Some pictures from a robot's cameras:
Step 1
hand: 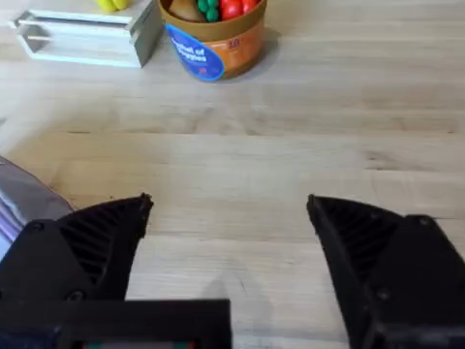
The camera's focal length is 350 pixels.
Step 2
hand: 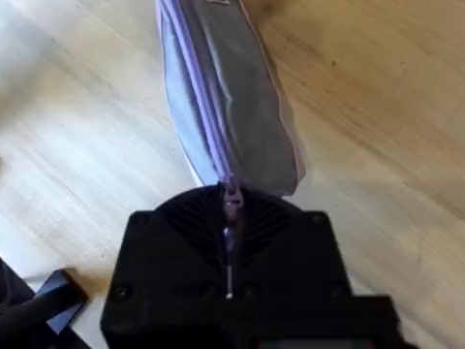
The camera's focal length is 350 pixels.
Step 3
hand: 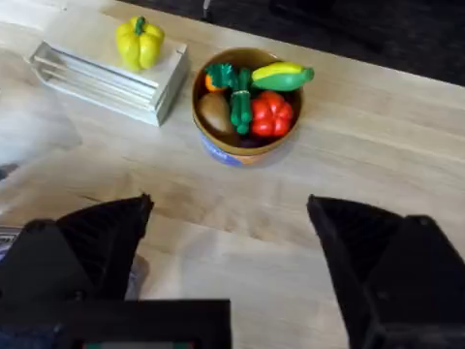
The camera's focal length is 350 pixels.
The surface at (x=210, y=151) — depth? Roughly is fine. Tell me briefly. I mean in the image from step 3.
Maybe 18 inches.
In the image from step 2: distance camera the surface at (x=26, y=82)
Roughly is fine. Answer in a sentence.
It's 15 inches away.
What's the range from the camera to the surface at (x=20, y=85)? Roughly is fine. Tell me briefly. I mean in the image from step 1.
Approximately 20 inches.
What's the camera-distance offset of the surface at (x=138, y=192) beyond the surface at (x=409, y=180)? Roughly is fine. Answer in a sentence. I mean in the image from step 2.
I'd say 2 inches.
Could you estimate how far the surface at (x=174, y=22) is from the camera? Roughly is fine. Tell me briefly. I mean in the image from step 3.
Somewhere near 22 inches.
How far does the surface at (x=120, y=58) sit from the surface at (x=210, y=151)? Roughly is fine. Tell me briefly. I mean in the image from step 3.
approx 7 inches
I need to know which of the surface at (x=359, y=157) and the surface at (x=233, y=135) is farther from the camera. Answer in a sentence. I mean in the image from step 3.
The surface at (x=359, y=157) lies farther out.
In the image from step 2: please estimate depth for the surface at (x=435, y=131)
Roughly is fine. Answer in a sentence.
It's about 11 inches away.
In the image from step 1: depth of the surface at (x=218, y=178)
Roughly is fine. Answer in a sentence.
I'd estimate 16 inches.
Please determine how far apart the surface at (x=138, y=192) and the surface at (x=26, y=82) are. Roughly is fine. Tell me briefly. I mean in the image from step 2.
~7 inches
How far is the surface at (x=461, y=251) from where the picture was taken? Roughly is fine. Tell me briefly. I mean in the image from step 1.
14 inches from the camera.
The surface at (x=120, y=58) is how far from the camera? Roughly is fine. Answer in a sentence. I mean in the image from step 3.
The surface at (x=120, y=58) sits about 18 inches away.
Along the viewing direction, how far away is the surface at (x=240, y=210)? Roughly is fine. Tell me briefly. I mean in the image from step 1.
Approximately 15 inches.
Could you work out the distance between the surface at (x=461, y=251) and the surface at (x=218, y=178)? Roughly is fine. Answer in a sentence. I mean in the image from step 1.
They're about 10 inches apart.
